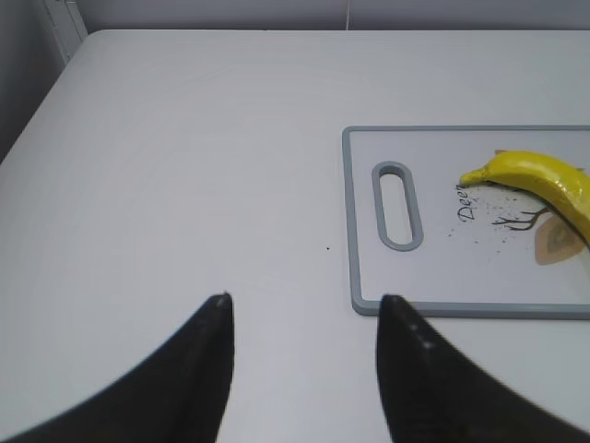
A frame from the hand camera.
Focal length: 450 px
Relative to the gripper, the banana is on the right.
The banana appears at a camera distance of 42 cm.
